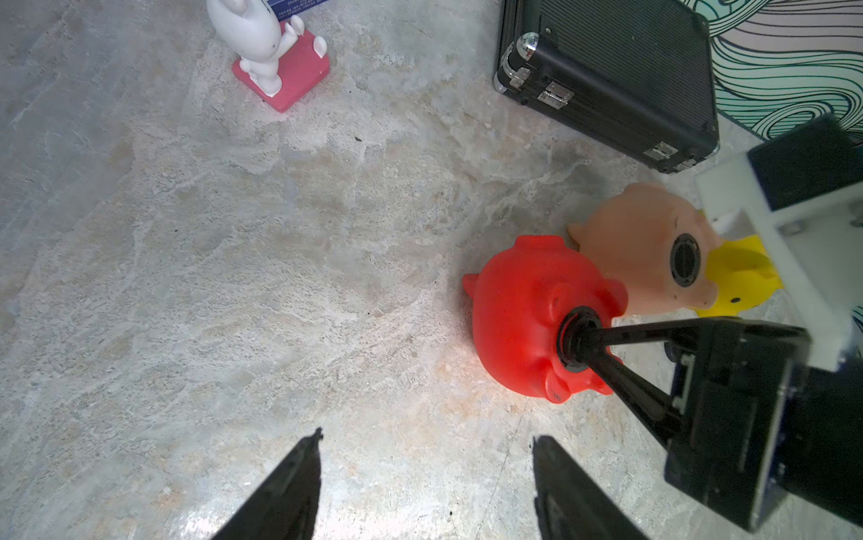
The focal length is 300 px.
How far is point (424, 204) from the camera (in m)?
0.298
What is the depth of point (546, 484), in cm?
8.4
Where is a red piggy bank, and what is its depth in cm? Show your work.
Position in the image: (537, 280)
Opposite edges: (526, 395), (554, 236)
Size in the image = √((554 − 526)² + (395 − 236)²) = 161 px
Real size ≈ 11.5 cm
Distance = focal length × real size / size in the image = 300 × 11.5 / 161 = 21.4 cm
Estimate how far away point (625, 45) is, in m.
0.344
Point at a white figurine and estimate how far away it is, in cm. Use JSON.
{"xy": [247, 25], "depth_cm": 19.1}
